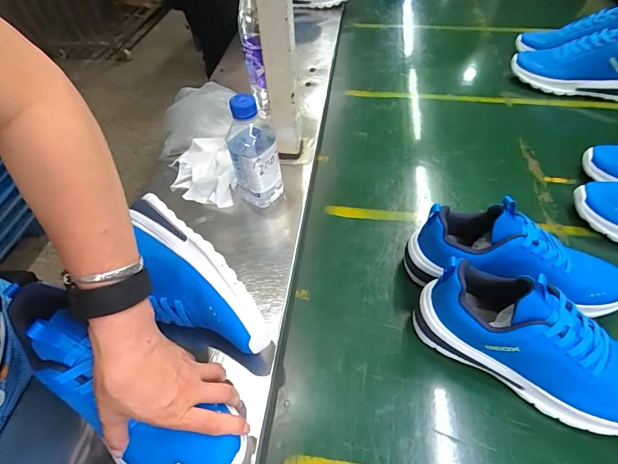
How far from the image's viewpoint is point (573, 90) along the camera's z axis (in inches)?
28.22

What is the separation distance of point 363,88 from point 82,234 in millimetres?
674

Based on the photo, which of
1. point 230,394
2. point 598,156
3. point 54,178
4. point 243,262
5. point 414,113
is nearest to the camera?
point 54,178

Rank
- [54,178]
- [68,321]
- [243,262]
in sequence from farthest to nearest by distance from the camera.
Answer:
1. [243,262]
2. [68,321]
3. [54,178]

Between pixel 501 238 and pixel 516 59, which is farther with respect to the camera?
pixel 516 59

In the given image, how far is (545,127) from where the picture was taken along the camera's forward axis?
28.85 inches

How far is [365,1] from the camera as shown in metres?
1.044

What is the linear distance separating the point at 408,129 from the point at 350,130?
0.111m

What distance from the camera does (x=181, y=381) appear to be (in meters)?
0.304

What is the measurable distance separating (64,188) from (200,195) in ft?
1.067

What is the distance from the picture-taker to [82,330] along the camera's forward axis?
30.0cm

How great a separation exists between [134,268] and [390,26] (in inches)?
37.15

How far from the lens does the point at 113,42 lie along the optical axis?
219.2 centimetres

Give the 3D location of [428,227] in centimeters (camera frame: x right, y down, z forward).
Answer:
(14.6, -0.5, 43.6)

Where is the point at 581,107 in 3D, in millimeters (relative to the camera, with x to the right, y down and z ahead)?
(537, -244, 711)

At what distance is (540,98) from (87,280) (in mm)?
861

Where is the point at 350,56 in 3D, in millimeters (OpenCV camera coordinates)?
(98, -412, 862)

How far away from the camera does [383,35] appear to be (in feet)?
3.014

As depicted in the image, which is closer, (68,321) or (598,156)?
(68,321)

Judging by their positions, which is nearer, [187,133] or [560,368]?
[560,368]

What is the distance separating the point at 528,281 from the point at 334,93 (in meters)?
0.568

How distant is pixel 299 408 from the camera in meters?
0.391

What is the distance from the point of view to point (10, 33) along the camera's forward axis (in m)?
0.233
